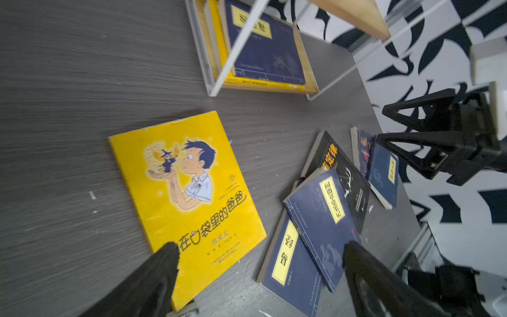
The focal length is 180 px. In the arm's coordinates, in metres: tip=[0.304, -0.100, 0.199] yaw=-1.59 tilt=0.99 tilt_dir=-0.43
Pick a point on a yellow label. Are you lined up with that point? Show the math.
Yellow label: pixel (282, 264)
Where the gripper would land if lowered vertically: (189, 242)
Offset right in the picture: about 0.155 m
Offset up in the picture: about -0.036 m
Picture right, in the arm's axes = (cos(yaw), sin(yaw)) = (cos(-1.59), sin(-1.59)) = (-0.019, -1.000)
Picture up, in the arm's axes = (-sin(yaw), cos(yaw)) = (1.000, -0.019)
Move = offset right * picture right + offset up * picture up = 0.155 * (-0.019, -1.000) + (-0.036) * (1.000, -0.019) = (-0.039, -0.154) m
Goal = tip + move = (0.304, -0.100) + (-0.039, -0.154) = (0.265, -0.254) m
Length of the move = sqrt((-0.039)^2 + (-0.154)^2) = 0.159 m
Lined up (within 0.02 m)? 0.159 >= 0.02, so no
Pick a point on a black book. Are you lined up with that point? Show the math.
Black book: pixel (328, 156)
Where the gripper would land if lowered vertically: (189, 242)
Offset right in the picture: about 0.303 m
Offset up in the picture: about 0.171 m
Picture right, in the arm's axes = (cos(yaw), sin(yaw)) = (cos(-1.59), sin(-1.59)) = (-0.019, -1.000)
Picture up, in the arm's axes = (-sin(yaw), cos(yaw)) = (1.000, -0.019)
Move = offset right * picture right + offset up * picture up = 0.303 * (-0.019, -1.000) + 0.171 * (1.000, -0.019) = (0.165, -0.306) m
Goal = tip + move = (0.304, -0.100) + (0.165, -0.306) = (0.469, -0.406) m
Length of the move = sqrt(0.165^2 + (-0.306)^2) = 0.348 m
Lined up (within 0.02 m)? 0.348 >= 0.02, so no
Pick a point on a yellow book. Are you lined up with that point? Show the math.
Yellow book: pixel (177, 160)
Where the gripper would land if lowered vertically: (189, 242)
Offset right in the picture: about -0.033 m
Offset up in the picture: about 0.098 m
Picture right, in the arm's axes = (cos(yaw), sin(yaw)) = (cos(-1.59), sin(-1.59)) = (-0.019, -1.000)
Picture up, in the arm's axes = (-sin(yaw), cos(yaw)) = (1.000, -0.019)
Move = offset right * picture right + offset up * picture up = -0.033 * (-0.019, -1.000) + 0.098 * (1.000, -0.019) = (0.099, 0.031) m
Goal = tip + move = (0.304, -0.100) + (0.099, 0.031) = (0.403, -0.069) m
Length of the move = sqrt(0.099^2 + 0.031^2) = 0.104 m
Lined up (within 0.02 m)? 0.104 >= 0.02, so no
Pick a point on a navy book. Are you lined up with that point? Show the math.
Navy book: pixel (315, 205)
Where the gripper would land if lowered vertically: (189, 242)
Offset right in the picture: about 0.233 m
Offset up in the picture: about 0.057 m
Picture right, in the arm's axes = (cos(yaw), sin(yaw)) = (cos(-1.59), sin(-1.59)) = (-0.019, -1.000)
Picture up, in the arm's axes = (-sin(yaw), cos(yaw)) = (1.000, -0.019)
Move = offset right * picture right + offset up * picture up = 0.233 * (-0.019, -1.000) + 0.057 * (1.000, -0.019) = (0.053, -0.234) m
Goal = tip + move = (0.304, -0.100) + (0.053, -0.234) = (0.357, -0.334) m
Length of the move = sqrt(0.053^2 + (-0.234)^2) = 0.240 m
Lined up (within 0.02 m)? 0.240 >= 0.02, so no
